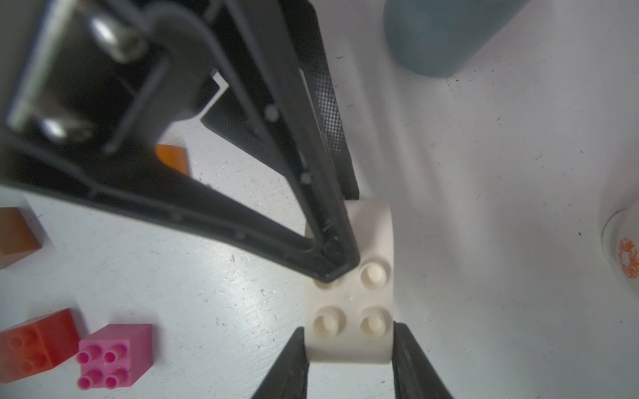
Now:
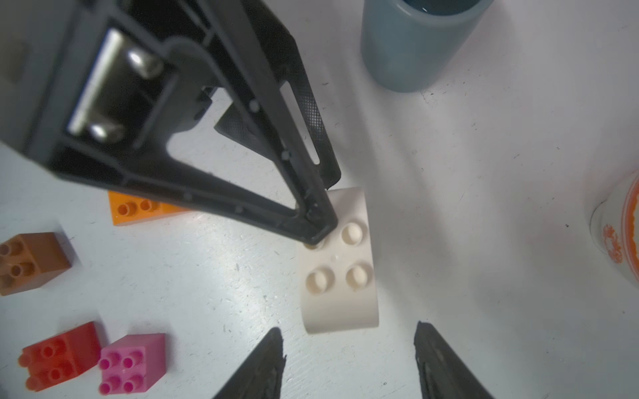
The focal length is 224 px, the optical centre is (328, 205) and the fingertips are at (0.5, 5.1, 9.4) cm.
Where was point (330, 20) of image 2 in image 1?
out of view
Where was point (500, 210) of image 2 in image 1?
[514, 214]
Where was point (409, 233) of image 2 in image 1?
[419, 232]
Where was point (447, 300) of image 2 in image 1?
[451, 302]
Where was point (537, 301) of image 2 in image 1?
[540, 308]
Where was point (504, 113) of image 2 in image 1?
[531, 109]
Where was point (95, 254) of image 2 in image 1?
[69, 235]
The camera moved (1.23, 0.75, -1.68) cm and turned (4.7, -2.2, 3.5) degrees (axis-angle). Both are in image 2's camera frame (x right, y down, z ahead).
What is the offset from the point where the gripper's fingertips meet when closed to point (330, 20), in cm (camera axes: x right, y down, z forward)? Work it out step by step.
In image 1: out of view, so can't triangulate
Depth ~ 19.4 cm
Right of the camera ~ 0.2 cm
Down from the camera ~ -15.0 cm
Offset = (right, down, depth) - fingertips = (0.2, -15.0, 19.4) - (0.5, 5.1, 9.4) = (-0.3, -20.1, 10.0) cm
Between the fingers? no
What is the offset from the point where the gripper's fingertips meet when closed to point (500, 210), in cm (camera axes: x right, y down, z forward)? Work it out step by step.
In image 1: (514, 214)
Lens distortion: small
Corrected for the turn = (514, 214) rotated by (-4.7, 2.2, -3.5) degrees = (531, 221)
Shift in x = 531 - 500 = 31 px
Pixels from centre = 531 - 328 = 203 px
Depth = (focal length * move right - pixels from centre * move ahead) / shift = (224 * 1.23 - 203 * (-1.68)) / 31 = (275.52 - (-341.04)) / 31 = 616.56 / 31 = 19.9 cm
Right of the camera = (x - centre x) * depth / focal length = (500 - 328) * 19.9 / 224 = 15.3 cm
Down from the camera = (y - centre y) * depth / focal length = (210 - 205) * 19.9 / 224 = 0.4 cm
Offset = (right, down, depth) - fingertips = (15.3, 0.4, 19.9) - (0.5, 5.1, 9.4) = (14.8, -4.7, 10.5) cm
Between the fingers? no
